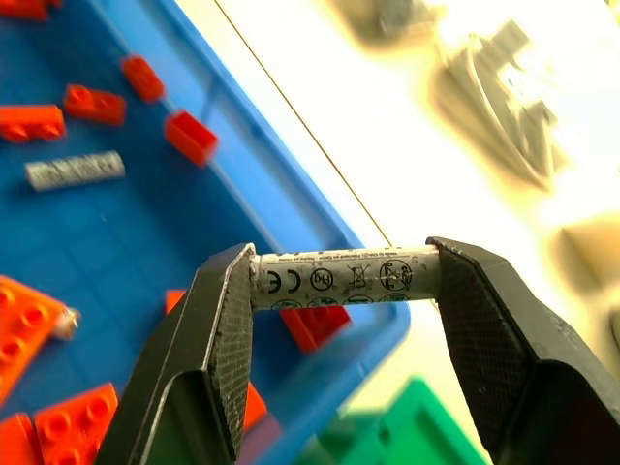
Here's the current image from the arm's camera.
Point (431,49) — depth? I need it in cm. Digits only.
Answer:
42.5
Find the real distance, not the image one, between point (413,189) and point (539,135). I need it in cm. Digits only.
Answer:
16.8
Camera-to-point (74,370) range? I need it in cm. Digits only.
Answer:
17.0
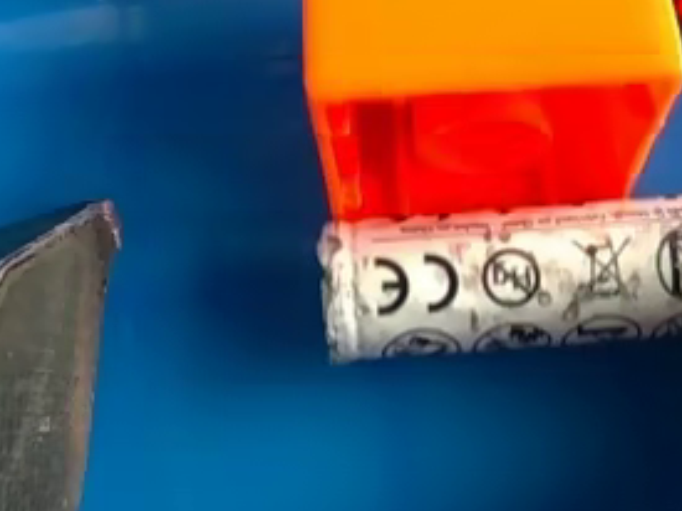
Point (579,303) — depth? I need it in cm. Digits only.
Answer:
9.4
Find the real distance, not the image one, between point (561,182) and point (3,251). I need it in cm. Digits only.
Answer:
5.4
Camera-to-point (539,358) range? I need it in cm. Digits only.
Answer:
10.4
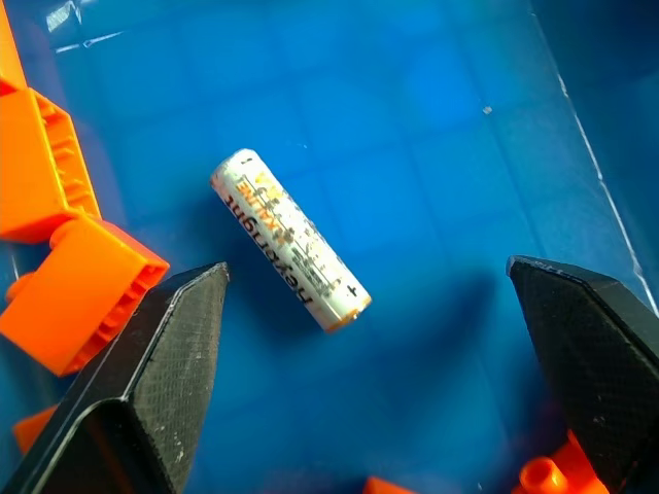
Point (212,165) — depth? I need it in cm. Digits only.
Answer:
11.3
Find the real distance, not the image one, between point (233,162) and point (319,180). I need it in cm. Digits only.
Answer:
2.7
Camera-to-point (111,290) range? I need it in cm. Digits only.
Answer:
8.8
